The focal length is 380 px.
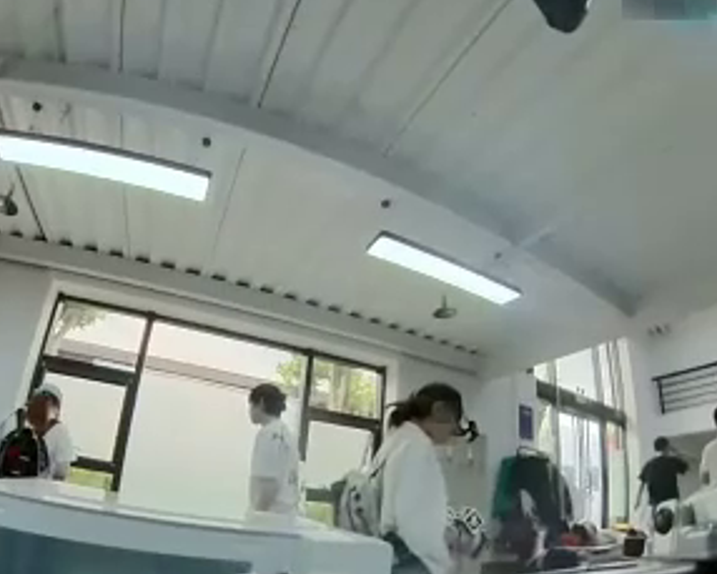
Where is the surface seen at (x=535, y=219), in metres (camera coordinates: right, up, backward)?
(1.168, 0.476, -2.559)

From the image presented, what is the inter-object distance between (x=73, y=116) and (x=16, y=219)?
1329mm

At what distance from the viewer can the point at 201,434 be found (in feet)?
9.366

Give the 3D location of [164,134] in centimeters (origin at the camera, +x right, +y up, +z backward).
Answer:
(-102.0, 89.9, -193.9)

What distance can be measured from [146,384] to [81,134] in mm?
2022

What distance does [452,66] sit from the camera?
171.5 centimetres

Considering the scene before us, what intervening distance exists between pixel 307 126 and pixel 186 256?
1.624 metres

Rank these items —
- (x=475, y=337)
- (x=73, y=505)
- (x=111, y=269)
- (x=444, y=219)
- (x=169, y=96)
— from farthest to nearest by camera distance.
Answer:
(x=475, y=337), (x=111, y=269), (x=444, y=219), (x=169, y=96), (x=73, y=505)

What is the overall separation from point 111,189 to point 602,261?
3583mm

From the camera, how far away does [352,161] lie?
198.9 centimetres

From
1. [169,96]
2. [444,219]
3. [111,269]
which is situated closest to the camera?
[169,96]

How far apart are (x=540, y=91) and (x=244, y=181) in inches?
65.53

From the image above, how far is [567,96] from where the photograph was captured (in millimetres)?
1797

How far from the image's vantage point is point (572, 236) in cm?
268.6

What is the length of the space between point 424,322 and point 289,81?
273.2cm

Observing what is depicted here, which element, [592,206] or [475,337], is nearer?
[592,206]

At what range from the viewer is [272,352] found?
139.00 inches

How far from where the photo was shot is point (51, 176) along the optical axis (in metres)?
2.045

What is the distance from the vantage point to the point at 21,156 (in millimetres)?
1461

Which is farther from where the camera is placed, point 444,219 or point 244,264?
point 244,264

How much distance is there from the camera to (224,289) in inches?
127.34

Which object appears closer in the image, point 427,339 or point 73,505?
point 73,505

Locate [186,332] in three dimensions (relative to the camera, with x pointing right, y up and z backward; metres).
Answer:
(-1.550, -0.364, -3.196)
